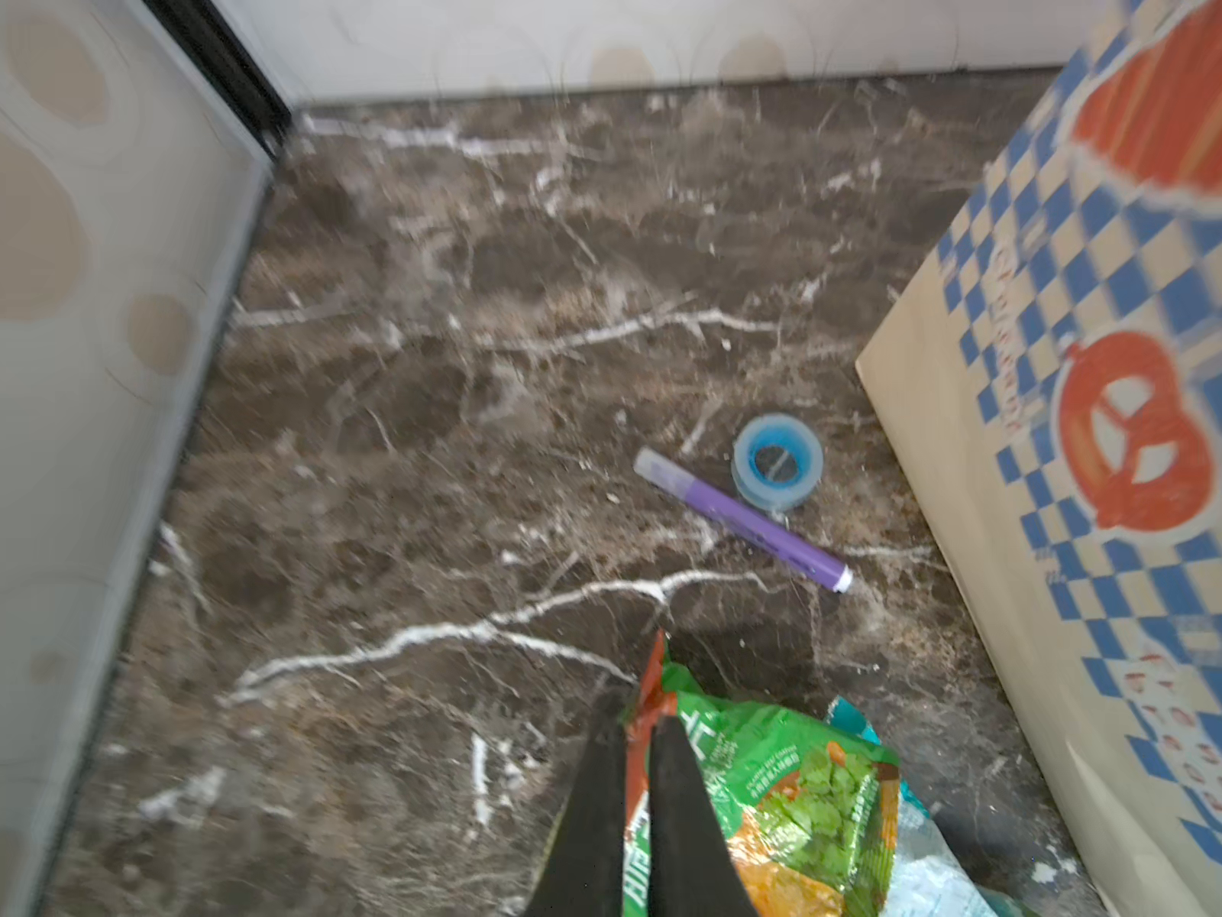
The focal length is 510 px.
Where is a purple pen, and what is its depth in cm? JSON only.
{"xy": [742, 520], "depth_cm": 28.4}
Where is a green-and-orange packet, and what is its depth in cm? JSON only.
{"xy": [796, 785], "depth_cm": 20.6}
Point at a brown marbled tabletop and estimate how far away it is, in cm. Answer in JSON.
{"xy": [424, 396], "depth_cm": 33.9}
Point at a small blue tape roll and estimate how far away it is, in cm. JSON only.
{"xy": [776, 463], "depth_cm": 30.4}
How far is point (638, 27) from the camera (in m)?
0.408
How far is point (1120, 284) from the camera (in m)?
0.135
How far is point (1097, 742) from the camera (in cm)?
18.3
